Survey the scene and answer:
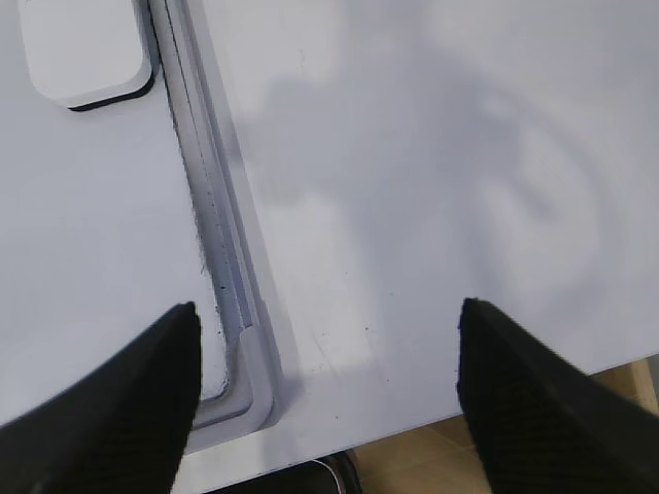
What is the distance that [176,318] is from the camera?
0.349 ft

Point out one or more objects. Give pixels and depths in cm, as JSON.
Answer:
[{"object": "eraser", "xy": [87, 51], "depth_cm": 28.6}]

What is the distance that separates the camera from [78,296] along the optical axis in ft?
0.896

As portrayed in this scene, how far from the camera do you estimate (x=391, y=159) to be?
0.290m

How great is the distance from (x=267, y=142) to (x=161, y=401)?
21.4 centimetres

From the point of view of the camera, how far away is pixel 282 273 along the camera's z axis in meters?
0.274

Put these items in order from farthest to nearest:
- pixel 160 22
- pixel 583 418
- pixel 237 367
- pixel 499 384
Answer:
pixel 160 22 > pixel 237 367 > pixel 499 384 > pixel 583 418

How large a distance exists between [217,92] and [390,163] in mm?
112

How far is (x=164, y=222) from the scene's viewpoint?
0.282 m

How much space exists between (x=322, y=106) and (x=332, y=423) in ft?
0.577

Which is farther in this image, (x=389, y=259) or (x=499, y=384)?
(x=389, y=259)

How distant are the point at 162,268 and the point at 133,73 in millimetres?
109

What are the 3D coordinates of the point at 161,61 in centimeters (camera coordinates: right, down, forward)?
(-10.3, -10.1, 30.7)

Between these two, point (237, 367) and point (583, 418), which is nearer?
point (583, 418)

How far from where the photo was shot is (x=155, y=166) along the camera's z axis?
290 millimetres

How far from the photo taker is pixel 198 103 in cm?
29.5

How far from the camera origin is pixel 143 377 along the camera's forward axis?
0.289 feet

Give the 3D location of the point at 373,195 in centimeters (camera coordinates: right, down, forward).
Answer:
(2.3, -1.9, 28.5)
